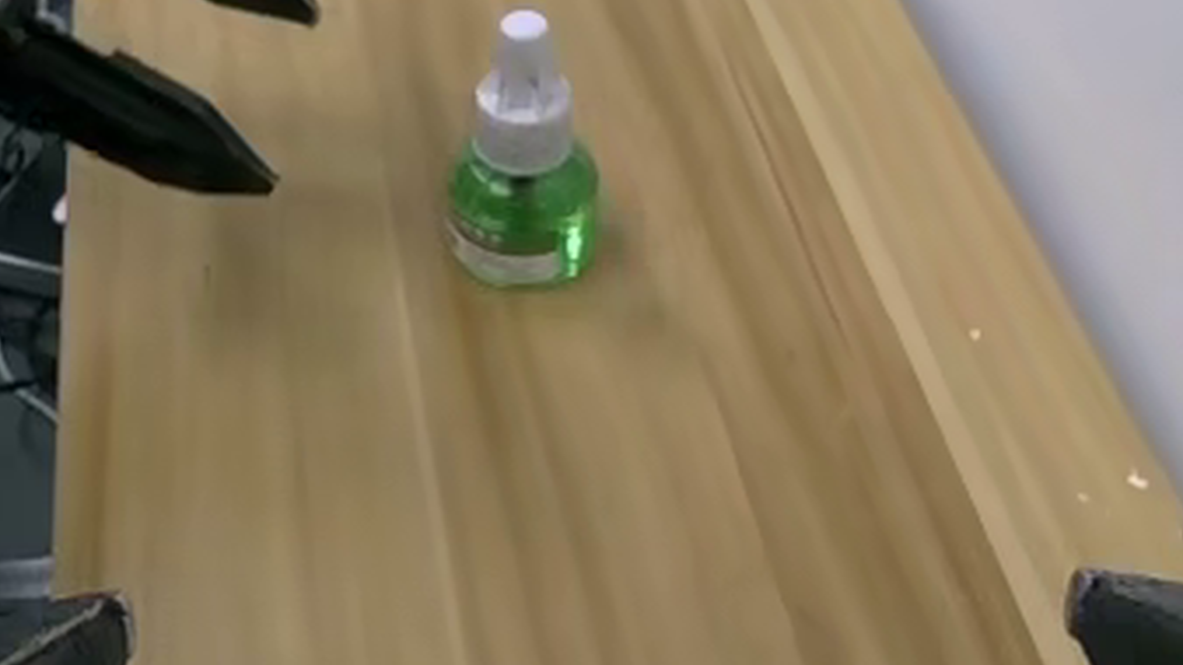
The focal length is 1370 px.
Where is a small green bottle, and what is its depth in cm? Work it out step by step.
Position in the image: (526, 190)
Opposite edges: (523, 12), (523, 285)
Apparent size = 285 - 12 = 273 px
Actual size ≈ 7.7 cm
Distance = focal length × actual size / apparent size = 1370 × 7.7 / 273 = 38.6 cm
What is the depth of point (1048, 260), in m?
0.427
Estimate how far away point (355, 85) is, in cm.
46.4
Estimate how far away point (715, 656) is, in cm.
33.1
